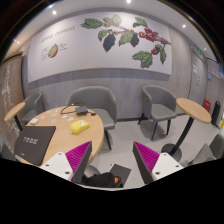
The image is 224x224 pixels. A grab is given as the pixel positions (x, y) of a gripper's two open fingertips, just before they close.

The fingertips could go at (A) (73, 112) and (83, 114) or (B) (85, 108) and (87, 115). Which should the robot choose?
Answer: B

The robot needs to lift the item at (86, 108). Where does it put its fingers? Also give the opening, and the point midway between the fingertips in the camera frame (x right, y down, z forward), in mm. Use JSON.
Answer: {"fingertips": [[75, 115], [88, 111]], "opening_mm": 85, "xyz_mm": [-179, 12, 502]}

